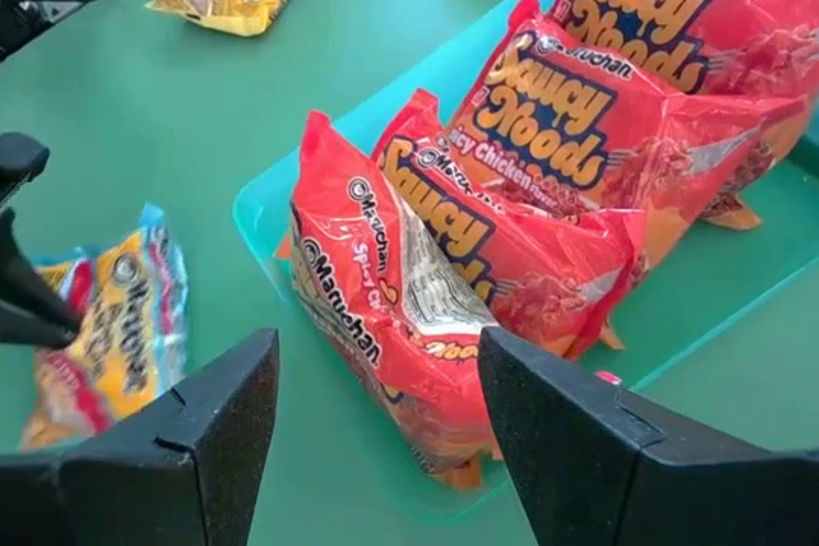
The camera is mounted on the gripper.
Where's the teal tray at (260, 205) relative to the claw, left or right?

left

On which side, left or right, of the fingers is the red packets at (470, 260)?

right

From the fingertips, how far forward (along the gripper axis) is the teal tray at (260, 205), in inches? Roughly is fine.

6 inches

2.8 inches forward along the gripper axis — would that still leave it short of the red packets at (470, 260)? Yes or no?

yes

